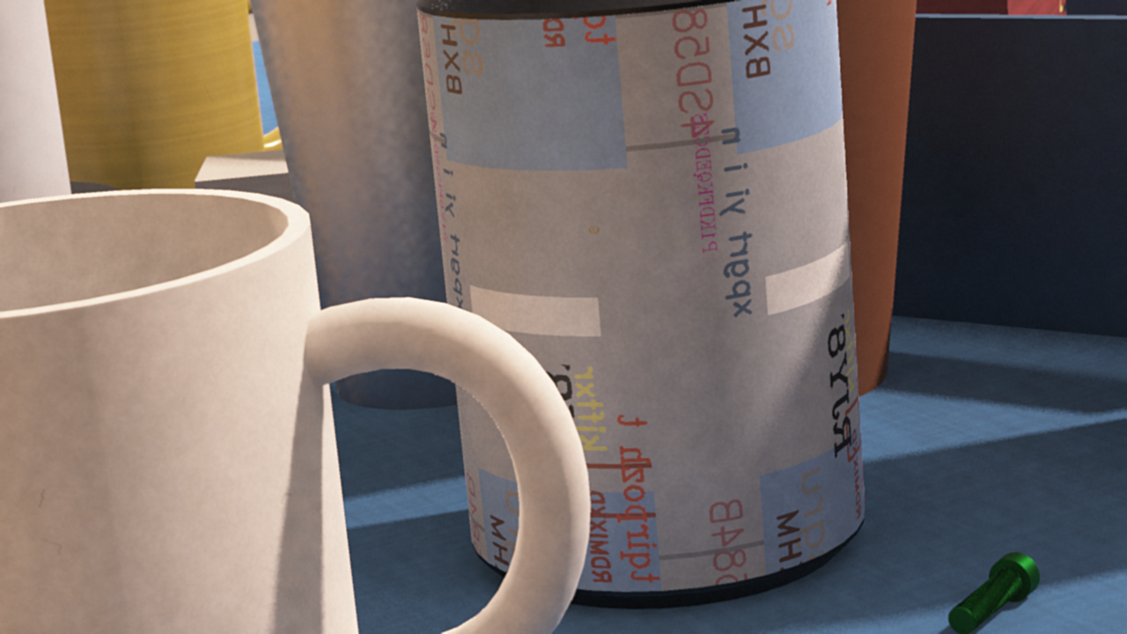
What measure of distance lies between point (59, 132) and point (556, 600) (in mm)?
343

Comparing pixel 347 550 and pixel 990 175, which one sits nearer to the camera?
pixel 347 550

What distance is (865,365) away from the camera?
51.9cm

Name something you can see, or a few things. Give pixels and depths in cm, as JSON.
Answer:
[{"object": "bolt", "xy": [996, 592], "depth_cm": 38.9}]

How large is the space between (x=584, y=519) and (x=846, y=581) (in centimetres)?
10.1

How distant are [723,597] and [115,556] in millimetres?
138

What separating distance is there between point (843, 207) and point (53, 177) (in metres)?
0.28

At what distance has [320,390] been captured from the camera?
32.9 cm

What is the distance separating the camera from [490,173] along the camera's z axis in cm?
39.6

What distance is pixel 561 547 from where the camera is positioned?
0.33 meters

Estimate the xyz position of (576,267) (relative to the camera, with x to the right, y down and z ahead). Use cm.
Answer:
(0.2, -0.8, 39.2)

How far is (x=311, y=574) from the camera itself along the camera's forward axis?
1.066 ft

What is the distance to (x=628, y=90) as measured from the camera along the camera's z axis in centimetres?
38.2

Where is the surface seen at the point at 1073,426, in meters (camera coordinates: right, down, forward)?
(0.106, 0.023, 0.487)

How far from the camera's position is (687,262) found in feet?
1.28

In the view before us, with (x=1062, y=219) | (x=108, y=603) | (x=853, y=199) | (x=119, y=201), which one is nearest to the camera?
(x=108, y=603)

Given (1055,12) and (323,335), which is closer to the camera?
(323,335)

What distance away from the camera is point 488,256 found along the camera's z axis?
40.2cm
